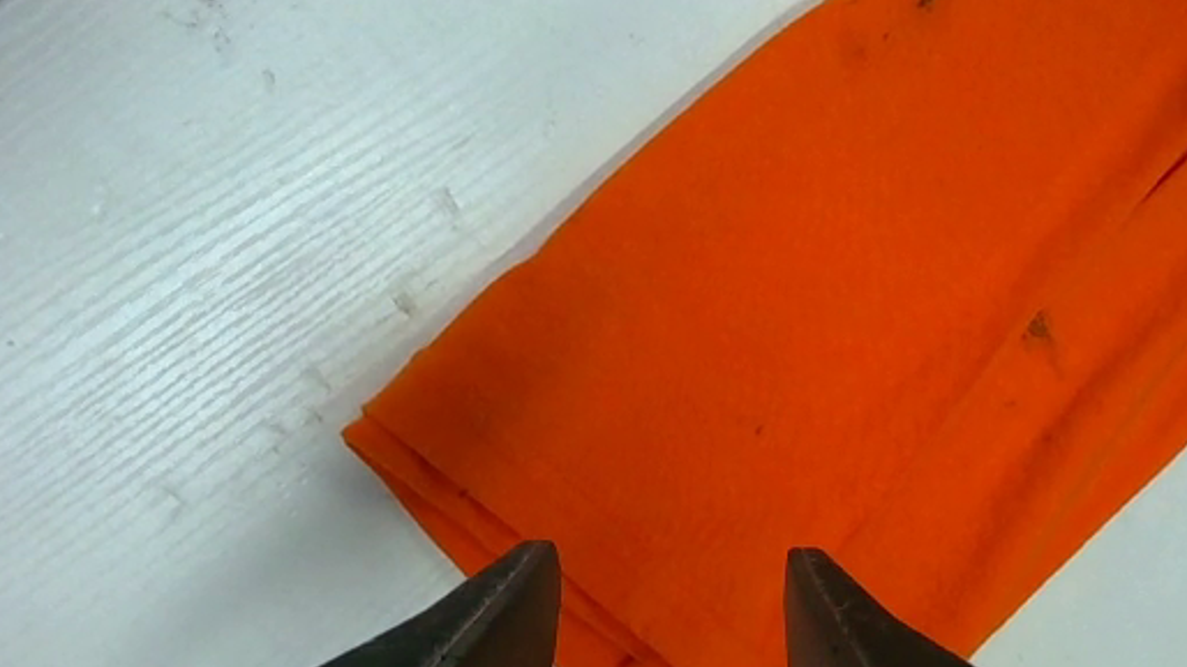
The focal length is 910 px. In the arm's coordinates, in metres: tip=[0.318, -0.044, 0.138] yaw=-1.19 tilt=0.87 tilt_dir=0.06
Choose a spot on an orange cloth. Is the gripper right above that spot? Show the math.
Orange cloth: pixel (941, 273)
Spot straight below the gripper: (543, 496)
Error right in the image ≈ 0.129 m
Error up in the image ≈ 0.068 m
Image right, in the arm's axes = (cos(yaw), sin(yaw)) = (cos(-1.19), sin(-1.19)) = (0.372, -0.928)
Image up, in the arm's axes = (-sin(yaw), cos(yaw)) = (0.928, 0.372)
Move = error right · image right + error up · image up = 0.129 · (0.372, -0.928) + 0.068 · (0.928, 0.372) = (0.111, -0.094) m
Goal = tip + move = (0.318, -0.044) + (0.111, -0.094) = (0.429, -0.138) m
Distance to move = √(0.111² + (-0.094)²) = 0.145 m
Lined up (within 0.02 m)? 0.145 ≥ 0.02, so no
